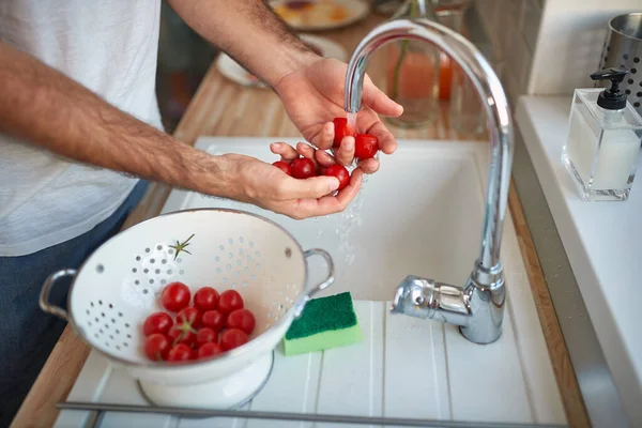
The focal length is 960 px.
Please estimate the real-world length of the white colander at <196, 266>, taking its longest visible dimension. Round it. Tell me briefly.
Approximately 0.30 meters.
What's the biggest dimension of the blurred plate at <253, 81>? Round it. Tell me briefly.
Probably 0.21 meters.
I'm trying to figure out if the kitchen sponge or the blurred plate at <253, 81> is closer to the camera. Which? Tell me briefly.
The kitchen sponge, by the look of it.
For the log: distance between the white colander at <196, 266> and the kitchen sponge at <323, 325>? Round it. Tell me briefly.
The distance is about 0.15 meters.
